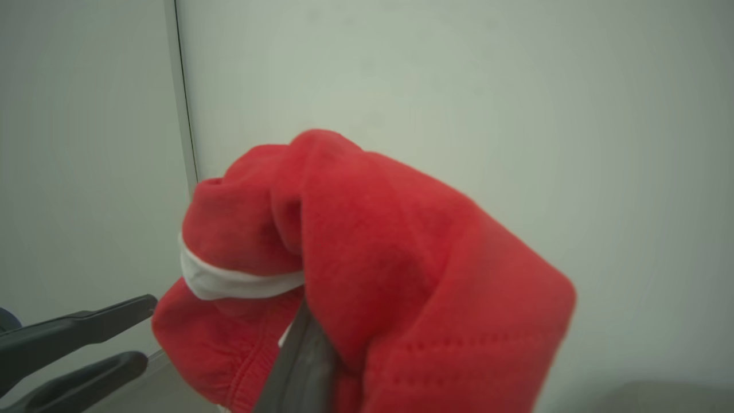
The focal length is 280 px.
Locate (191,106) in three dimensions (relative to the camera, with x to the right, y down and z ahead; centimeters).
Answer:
(-50.1, -34.5, 78.5)

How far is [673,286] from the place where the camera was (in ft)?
1.279

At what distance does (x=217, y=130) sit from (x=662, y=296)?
997mm

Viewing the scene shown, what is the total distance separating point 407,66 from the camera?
19.33 inches

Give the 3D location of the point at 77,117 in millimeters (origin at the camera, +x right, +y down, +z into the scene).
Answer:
(-628, -239, 576)

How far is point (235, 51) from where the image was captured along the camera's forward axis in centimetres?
65.7

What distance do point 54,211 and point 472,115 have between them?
2.837 ft

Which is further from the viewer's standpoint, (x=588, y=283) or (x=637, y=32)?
(x=588, y=283)

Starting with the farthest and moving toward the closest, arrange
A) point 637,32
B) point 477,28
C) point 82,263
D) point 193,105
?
point 193,105, point 82,263, point 477,28, point 637,32

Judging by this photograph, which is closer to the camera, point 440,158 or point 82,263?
point 440,158

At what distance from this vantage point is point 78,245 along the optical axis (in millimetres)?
626

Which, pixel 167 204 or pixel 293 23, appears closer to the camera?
pixel 293 23

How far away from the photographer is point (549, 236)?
456 mm

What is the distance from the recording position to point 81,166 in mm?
611

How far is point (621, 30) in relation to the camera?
1.138 feet

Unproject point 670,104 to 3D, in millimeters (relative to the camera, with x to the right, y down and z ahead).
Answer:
(393, -160, 343)

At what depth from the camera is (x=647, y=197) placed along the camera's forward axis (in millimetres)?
382

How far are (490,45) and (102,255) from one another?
93.7 centimetres

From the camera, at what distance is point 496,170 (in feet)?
1.540

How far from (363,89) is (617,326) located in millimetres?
601

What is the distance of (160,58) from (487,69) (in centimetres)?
80.9

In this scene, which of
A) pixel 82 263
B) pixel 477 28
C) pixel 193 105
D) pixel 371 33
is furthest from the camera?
pixel 193 105

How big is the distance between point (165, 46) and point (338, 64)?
0.530m
